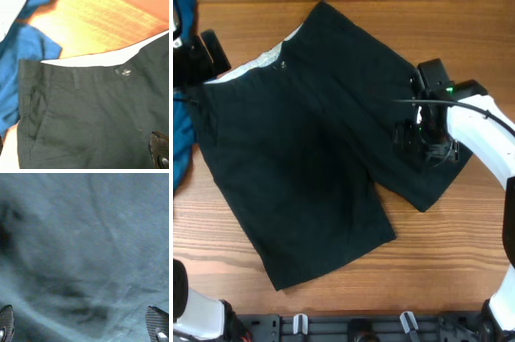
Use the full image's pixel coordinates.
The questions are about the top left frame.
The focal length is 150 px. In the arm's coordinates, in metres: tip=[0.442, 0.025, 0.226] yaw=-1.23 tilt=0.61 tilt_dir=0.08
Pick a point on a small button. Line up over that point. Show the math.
Small button: pixel (125, 72)
Going straight down, the gripper lands at: (56, 114)
Error right in the picture ≈ 0.164 m
Error up in the picture ≈ 0.102 m
Picture right, in the arm's axes = (cos(yaw), sin(yaw)) = (cos(-1.23), sin(-1.23)) = (0.334, -0.942)
Picture up, in the arm's axes = (-sin(yaw), cos(yaw)) = (0.942, 0.334)
Move = error right * picture right + error up * picture up = 0.164 * (0.334, -0.942) + 0.102 * (0.942, 0.334) = (0.151, -0.120) m
Goal = tip + move = (0.442, 0.025) + (0.151, -0.120) = (0.593, -0.095) m
Length of the move = sqrt(0.151^2 + (-0.120)^2) = 0.193 m
Lined up already (within 0.02 m)? 0.193 >= 0.02, so no
